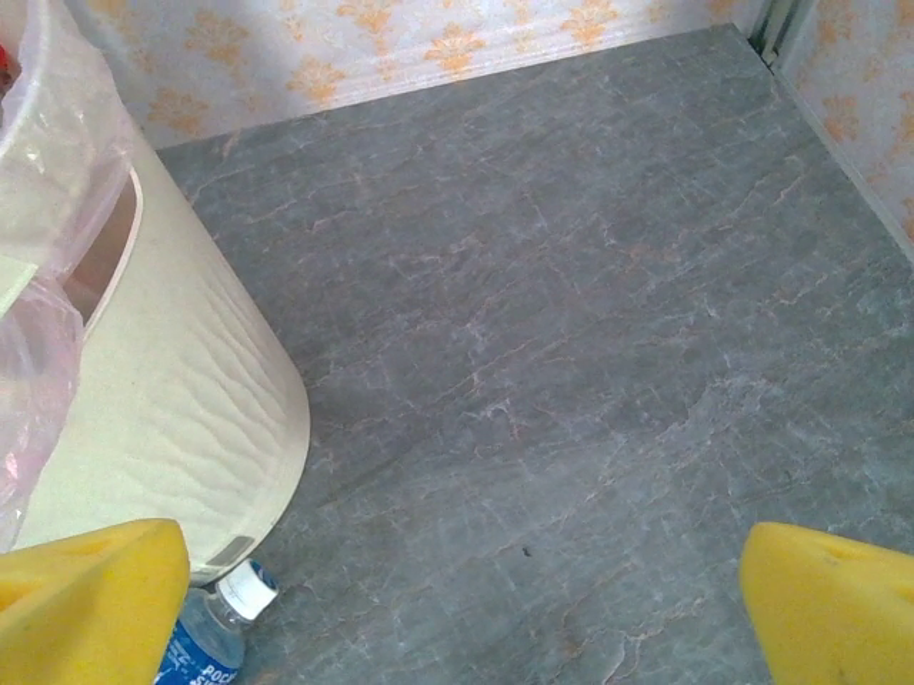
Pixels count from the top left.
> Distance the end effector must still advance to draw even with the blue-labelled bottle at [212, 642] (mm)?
140
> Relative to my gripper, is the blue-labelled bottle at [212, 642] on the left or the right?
left
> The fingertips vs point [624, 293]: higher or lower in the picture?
lower
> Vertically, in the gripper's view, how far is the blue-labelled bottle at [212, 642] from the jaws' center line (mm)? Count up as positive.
-224
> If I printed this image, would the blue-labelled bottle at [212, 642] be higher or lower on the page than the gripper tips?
lower
